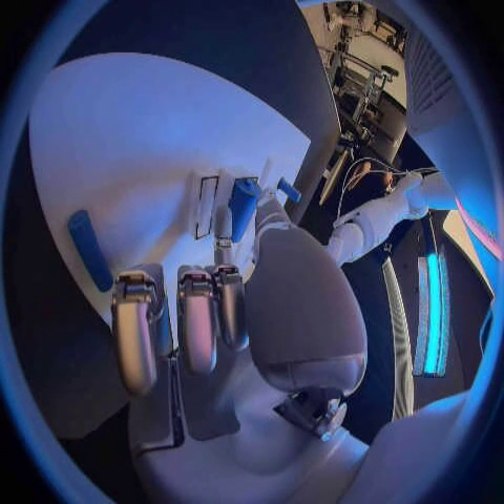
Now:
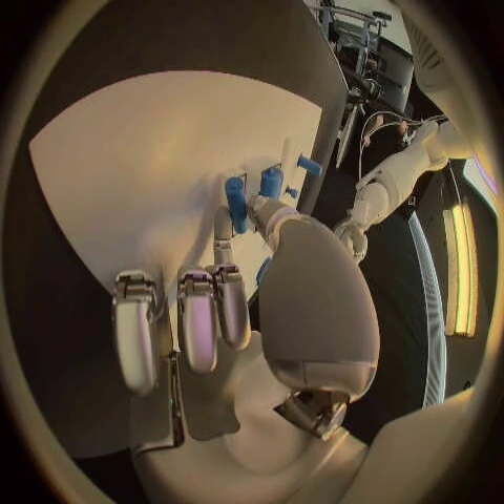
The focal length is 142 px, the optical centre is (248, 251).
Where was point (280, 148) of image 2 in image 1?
[262, 166]
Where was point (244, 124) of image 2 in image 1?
[227, 129]
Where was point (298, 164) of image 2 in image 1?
[279, 187]
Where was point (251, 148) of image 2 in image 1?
[231, 156]
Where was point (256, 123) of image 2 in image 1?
[240, 133]
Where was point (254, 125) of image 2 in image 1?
[237, 134]
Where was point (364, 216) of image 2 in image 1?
[338, 254]
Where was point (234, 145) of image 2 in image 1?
[213, 147]
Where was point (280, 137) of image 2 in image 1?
[263, 154]
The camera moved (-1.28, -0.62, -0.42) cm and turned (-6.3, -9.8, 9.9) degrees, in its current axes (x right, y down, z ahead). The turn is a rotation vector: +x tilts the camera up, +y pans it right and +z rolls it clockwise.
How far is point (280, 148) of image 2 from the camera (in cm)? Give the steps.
Same point in image 1: (262, 166)
Lens distortion: too large to triangulate
Depth ≈ 16.5 cm
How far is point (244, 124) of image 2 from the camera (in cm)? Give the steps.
Same point in image 1: (227, 129)
Lens distortion: too large to triangulate
Depth ≈ 10.4 cm
